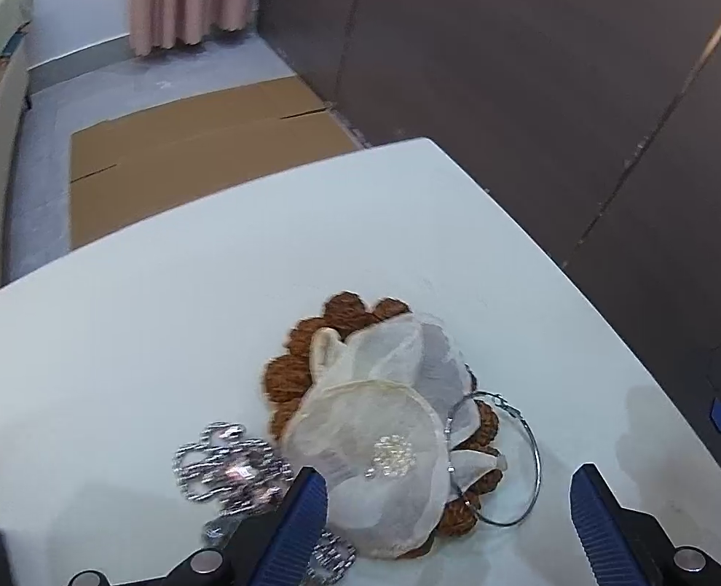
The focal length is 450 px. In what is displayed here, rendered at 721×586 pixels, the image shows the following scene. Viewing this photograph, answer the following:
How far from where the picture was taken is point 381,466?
12.5cm

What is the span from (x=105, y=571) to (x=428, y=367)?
0.14 meters

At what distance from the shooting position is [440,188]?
25.2 cm

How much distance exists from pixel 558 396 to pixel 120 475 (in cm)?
18.2

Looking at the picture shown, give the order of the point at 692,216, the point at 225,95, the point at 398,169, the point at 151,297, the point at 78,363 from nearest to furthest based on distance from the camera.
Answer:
the point at 78,363 < the point at 151,297 < the point at 398,169 < the point at 692,216 < the point at 225,95

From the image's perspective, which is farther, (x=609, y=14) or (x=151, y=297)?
(x=609, y=14)

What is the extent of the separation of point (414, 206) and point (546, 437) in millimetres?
138

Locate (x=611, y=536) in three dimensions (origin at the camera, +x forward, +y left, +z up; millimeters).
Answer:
(70, -50, -49)

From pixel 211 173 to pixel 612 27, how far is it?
2.647ft

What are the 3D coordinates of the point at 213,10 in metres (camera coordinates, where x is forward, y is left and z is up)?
(1.265, 0.550, 0.978)

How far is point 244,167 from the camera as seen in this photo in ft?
3.14

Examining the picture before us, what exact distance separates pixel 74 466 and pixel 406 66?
88.5 cm

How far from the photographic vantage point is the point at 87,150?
0.96 meters

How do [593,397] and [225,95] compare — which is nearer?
[593,397]

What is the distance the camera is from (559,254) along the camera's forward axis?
644 millimetres

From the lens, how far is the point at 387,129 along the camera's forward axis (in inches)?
37.49

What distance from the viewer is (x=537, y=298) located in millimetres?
210

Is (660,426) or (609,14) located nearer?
(660,426)

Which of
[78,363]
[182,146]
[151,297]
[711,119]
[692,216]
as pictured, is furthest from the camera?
[182,146]

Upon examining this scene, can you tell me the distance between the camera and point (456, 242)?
0.23m

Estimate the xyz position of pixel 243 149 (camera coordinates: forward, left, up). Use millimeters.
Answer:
(1000, 283, 339)

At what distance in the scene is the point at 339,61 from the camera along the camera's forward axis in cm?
104.2
